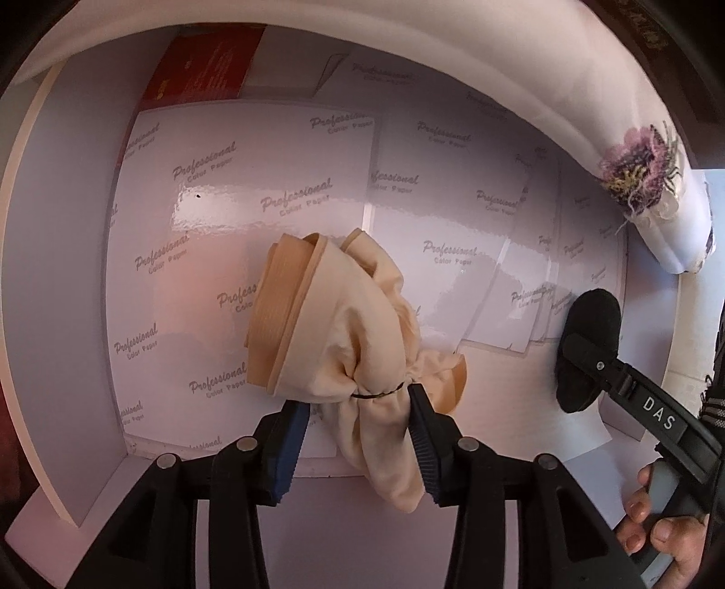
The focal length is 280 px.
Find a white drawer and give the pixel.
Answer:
(73, 226)

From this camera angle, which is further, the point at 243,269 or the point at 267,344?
the point at 243,269

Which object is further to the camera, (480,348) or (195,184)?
(480,348)

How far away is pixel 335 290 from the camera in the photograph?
8.9 centimetres

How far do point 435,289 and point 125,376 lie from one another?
0.195 m

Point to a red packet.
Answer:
[204, 63]

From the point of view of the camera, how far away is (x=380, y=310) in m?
0.096

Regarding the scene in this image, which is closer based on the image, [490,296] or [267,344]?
[267,344]

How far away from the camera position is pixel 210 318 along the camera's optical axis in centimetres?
13.0

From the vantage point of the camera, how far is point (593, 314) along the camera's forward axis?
0.522ft

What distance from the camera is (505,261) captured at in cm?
16.0

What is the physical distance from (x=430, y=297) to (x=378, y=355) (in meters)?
0.070

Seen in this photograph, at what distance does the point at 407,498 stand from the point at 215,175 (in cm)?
19.2

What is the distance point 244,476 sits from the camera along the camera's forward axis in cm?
6.2

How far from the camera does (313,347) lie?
89mm

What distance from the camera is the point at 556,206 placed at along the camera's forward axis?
163 millimetres

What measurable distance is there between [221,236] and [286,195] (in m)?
0.039

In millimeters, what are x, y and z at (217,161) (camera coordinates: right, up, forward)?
(-75, 79, 117)

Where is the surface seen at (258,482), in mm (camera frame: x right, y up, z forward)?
(-28, -47, 64)
